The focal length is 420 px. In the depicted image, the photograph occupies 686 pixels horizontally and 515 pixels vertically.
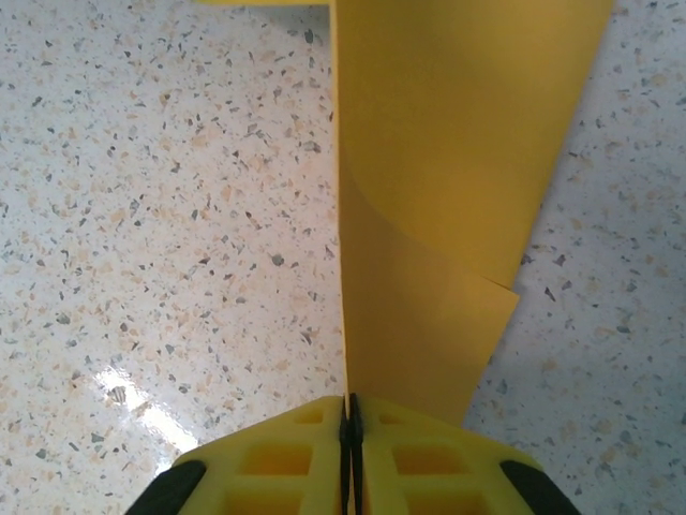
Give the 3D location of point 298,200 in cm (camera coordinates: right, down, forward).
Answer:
(-1.4, -1.9, 12.9)

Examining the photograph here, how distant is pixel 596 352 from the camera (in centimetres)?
11.3

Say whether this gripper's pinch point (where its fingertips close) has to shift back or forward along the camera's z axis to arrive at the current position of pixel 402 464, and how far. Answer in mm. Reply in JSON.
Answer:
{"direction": "back", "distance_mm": 22}

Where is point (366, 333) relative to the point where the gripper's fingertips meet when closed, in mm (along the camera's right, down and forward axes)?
(5, -14, 26)

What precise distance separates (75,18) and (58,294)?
0.099 metres

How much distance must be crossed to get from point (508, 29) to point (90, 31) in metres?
0.142

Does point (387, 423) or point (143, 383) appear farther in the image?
point (143, 383)

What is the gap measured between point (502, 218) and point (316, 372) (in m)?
0.069

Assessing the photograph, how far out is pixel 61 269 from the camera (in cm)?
13.4

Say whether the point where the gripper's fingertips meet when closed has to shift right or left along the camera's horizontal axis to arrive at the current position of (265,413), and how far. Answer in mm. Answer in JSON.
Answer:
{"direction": "left", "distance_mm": 24}

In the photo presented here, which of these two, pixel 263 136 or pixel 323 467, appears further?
pixel 263 136

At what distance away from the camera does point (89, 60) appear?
0.476 feet

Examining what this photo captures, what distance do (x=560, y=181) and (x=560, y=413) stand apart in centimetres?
6.5

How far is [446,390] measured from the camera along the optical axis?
0.114 meters

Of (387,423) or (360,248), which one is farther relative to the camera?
(360,248)

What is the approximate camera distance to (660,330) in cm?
11.2

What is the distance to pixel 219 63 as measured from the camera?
139 mm

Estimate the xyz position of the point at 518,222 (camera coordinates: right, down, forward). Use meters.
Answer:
(0.050, -0.011, 0.120)

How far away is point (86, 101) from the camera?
0.468 ft

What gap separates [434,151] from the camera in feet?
0.412

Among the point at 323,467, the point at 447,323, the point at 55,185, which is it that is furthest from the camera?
the point at 55,185

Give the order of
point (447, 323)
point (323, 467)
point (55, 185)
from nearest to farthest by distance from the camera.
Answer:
point (323, 467) → point (447, 323) → point (55, 185)

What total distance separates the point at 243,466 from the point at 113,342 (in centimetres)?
8.4

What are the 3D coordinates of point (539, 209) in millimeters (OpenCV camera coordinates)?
(56, -15, 120)

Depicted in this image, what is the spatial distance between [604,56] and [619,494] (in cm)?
12.4

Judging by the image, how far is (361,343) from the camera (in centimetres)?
11.9

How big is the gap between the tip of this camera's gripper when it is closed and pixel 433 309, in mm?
41
